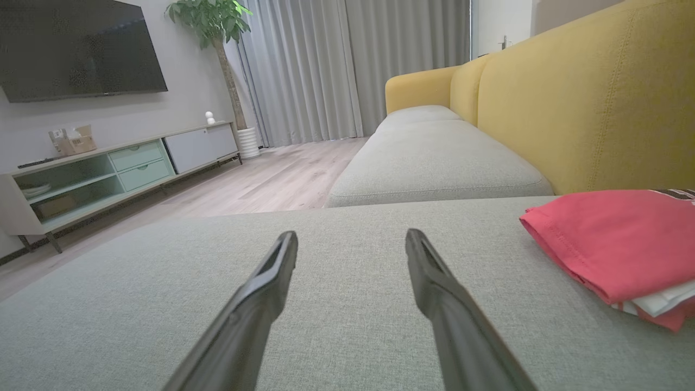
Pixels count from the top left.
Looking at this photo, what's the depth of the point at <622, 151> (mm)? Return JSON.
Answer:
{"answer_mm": 479}
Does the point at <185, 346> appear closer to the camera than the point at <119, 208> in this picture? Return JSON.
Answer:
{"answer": true}
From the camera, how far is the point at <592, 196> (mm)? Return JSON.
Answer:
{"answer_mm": 266}
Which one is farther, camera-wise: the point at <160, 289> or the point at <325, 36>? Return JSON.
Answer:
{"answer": "point at <325, 36>"}
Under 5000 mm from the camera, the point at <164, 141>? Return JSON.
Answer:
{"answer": true}
